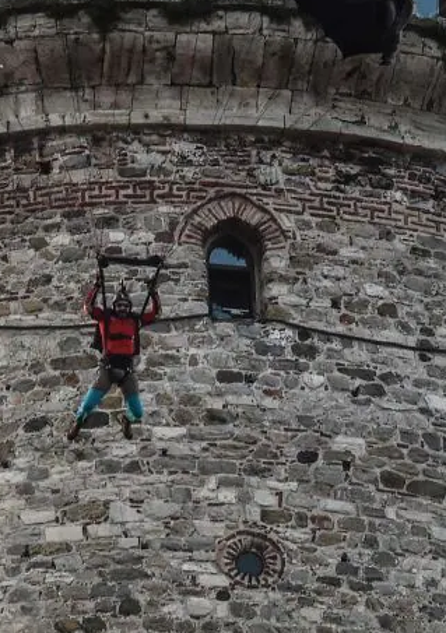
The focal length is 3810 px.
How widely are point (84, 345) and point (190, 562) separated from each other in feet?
6.53

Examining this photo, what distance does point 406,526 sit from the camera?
88.8ft

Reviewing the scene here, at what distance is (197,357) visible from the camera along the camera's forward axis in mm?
27453

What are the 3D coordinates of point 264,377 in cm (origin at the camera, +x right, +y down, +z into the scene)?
(30, 44, 2744)

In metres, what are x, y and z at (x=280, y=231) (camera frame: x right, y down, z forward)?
(0.43, -0.63, 28.27)

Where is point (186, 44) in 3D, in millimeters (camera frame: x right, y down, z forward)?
(-273, -2045, 28573)

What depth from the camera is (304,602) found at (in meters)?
26.5

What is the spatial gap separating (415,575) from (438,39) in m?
4.47

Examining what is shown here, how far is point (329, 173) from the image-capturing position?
2872 centimetres

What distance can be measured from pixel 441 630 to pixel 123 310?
3.18 m

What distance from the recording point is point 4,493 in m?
27.0

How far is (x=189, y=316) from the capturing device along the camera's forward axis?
27659mm

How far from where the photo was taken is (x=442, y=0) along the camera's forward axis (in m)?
31.5

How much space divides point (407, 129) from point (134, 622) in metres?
4.96

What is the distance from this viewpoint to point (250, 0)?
2866 centimetres

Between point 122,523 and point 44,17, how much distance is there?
4.24 m

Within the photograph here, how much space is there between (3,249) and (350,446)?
306cm

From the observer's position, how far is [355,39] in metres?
28.4
